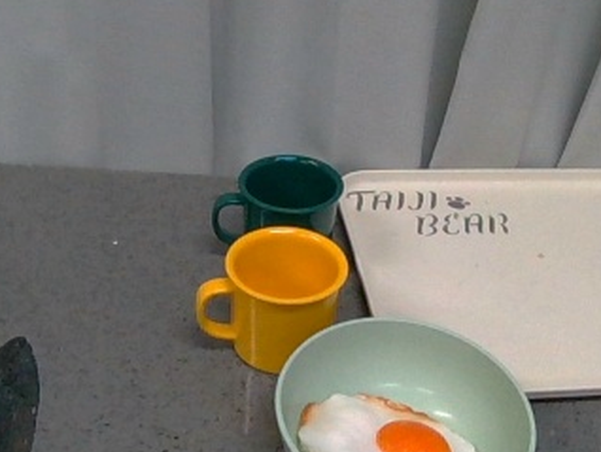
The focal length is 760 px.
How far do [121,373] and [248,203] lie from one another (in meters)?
0.146

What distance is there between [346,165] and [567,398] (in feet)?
0.953

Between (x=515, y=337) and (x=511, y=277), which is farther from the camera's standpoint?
(x=511, y=277)

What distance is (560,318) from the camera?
556 mm

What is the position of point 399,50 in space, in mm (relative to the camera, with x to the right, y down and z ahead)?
(81, -144, 624)

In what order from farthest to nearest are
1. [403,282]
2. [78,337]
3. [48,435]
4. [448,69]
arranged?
1. [448,69]
2. [403,282]
3. [78,337]
4. [48,435]

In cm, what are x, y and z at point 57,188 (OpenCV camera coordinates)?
(-21.7, -3.4, 66.7)

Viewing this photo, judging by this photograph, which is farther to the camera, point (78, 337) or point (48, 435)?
point (78, 337)

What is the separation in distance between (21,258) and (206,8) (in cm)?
24.6

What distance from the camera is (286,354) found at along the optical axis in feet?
1.561

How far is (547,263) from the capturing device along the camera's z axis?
0.612 m

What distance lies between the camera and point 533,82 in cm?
64.9

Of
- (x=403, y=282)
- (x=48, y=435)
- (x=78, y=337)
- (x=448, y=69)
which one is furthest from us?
(x=448, y=69)

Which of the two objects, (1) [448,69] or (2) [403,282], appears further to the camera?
(1) [448,69]

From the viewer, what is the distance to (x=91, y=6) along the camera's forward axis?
1.979 feet

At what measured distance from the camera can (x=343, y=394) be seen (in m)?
0.451

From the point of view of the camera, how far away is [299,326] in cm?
46.2

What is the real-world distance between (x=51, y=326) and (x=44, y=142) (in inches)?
8.98

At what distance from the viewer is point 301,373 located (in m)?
0.430

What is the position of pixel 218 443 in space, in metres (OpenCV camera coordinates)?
(-0.048, 0.126, 0.436)

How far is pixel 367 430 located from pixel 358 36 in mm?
331

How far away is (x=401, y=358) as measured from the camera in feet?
1.498

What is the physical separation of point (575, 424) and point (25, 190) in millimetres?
481
